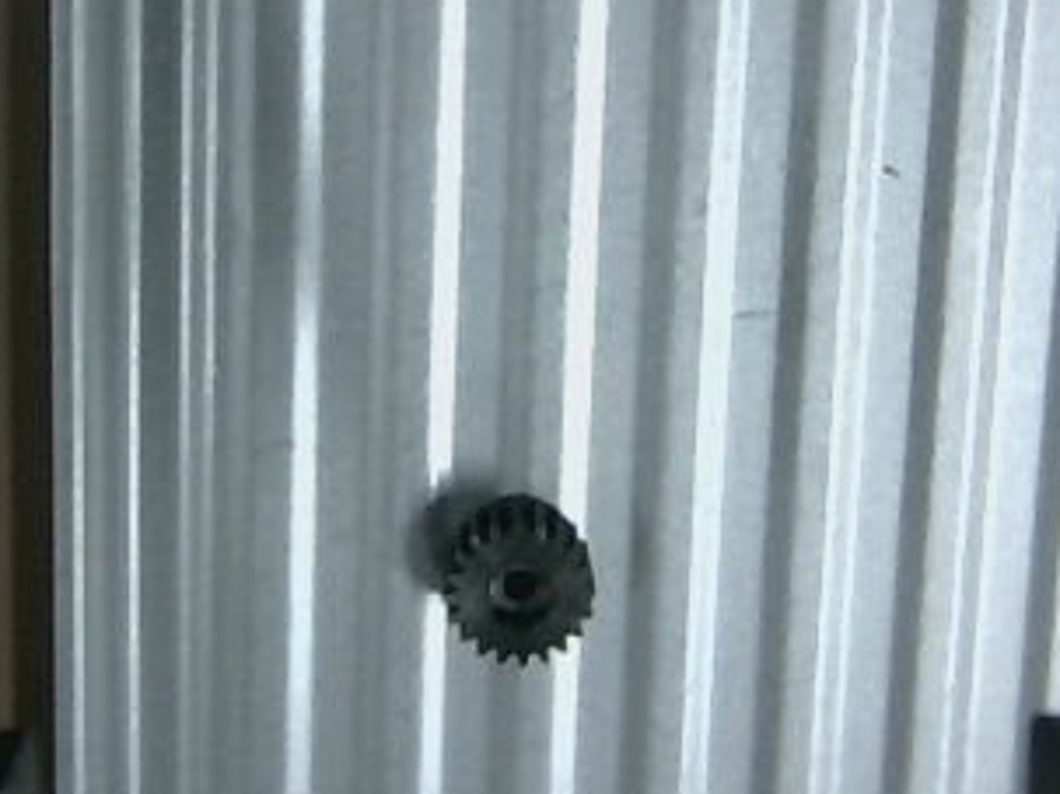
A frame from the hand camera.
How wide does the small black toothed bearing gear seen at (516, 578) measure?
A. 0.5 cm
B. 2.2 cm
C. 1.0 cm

B. 2.2 cm

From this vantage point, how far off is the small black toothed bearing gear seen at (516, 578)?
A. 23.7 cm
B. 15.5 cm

A. 23.7 cm

